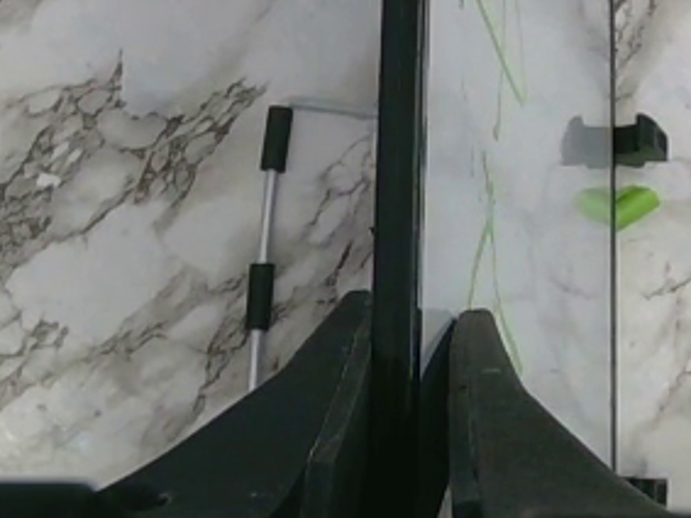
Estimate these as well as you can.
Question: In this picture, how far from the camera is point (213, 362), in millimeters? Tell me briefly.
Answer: The range from the camera to point (213, 362) is 380 mm.

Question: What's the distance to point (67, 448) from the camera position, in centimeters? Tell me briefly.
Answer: Point (67, 448) has a depth from the camera of 36.6 cm.

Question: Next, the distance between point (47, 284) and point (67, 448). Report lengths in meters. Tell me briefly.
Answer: The estimated distance from point (67, 448) to point (47, 284) is 0.061 m.

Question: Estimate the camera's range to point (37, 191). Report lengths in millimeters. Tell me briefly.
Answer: The range from the camera to point (37, 191) is 374 mm.

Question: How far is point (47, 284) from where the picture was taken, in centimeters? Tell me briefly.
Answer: The depth of point (47, 284) is 37.1 cm.

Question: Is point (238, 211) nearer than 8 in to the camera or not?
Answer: no

